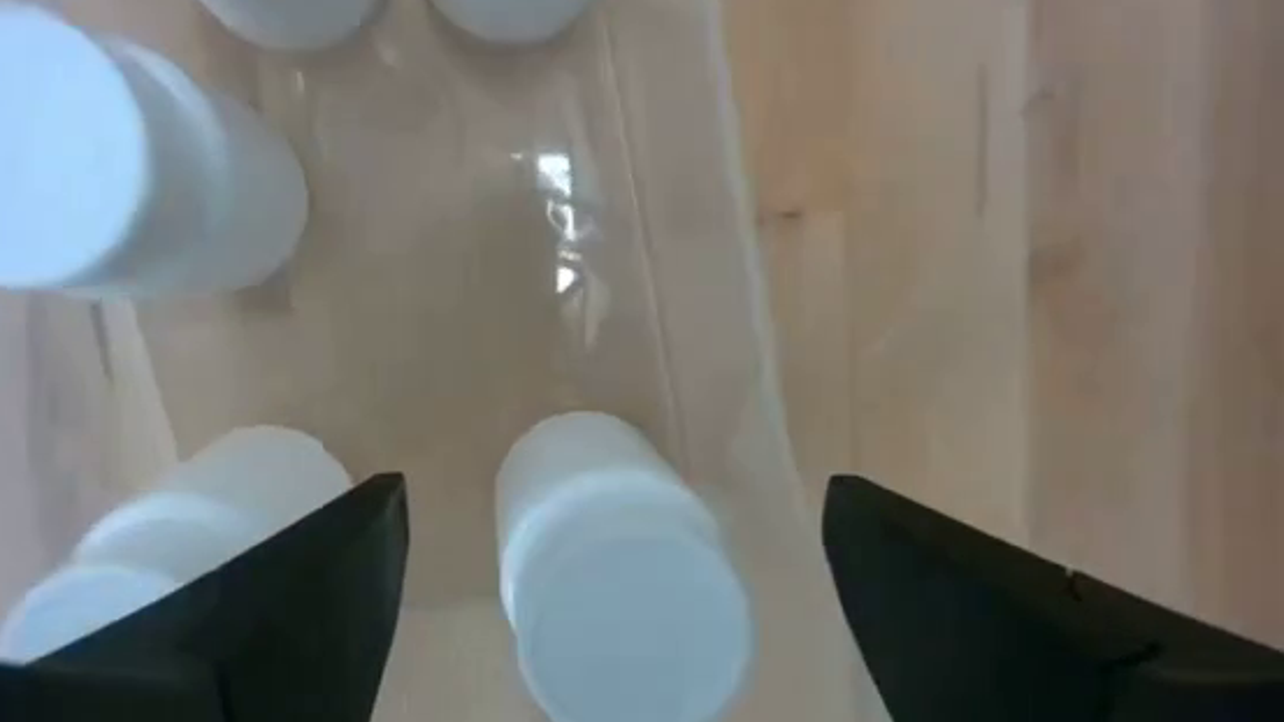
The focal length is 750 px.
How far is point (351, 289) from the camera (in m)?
0.178
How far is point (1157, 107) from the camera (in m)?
0.187
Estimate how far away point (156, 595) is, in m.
0.107
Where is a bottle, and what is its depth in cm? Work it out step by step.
Pixel: (621, 586)
Edges: (504, 611), (724, 550)
Size in the image = sqrt((724 - 504)^2 + (611 - 550)^2) = 228 px
Real size: about 3.5 cm
Depth = focal length * real size / size in the image = 750 * 3.5 / 228 = 11.5 cm
